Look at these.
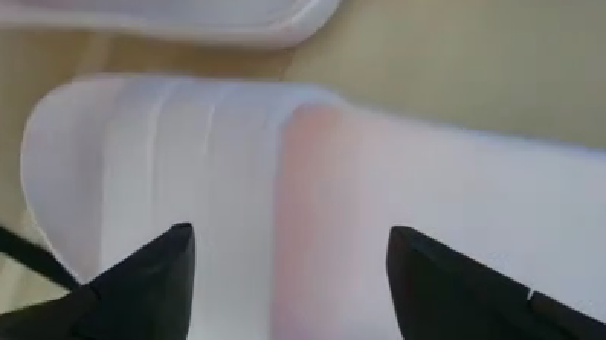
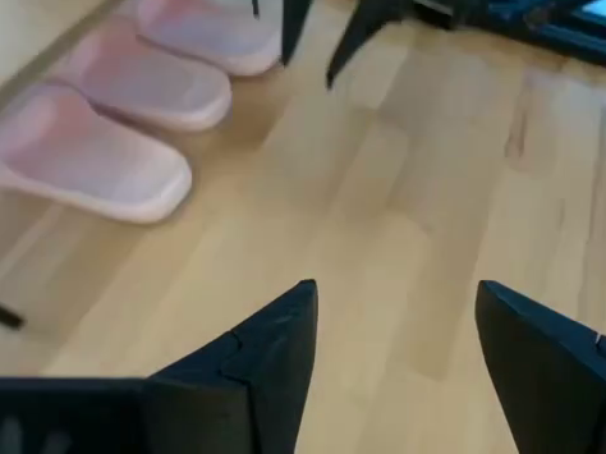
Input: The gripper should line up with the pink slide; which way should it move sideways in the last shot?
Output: left
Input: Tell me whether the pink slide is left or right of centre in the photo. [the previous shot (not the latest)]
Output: right
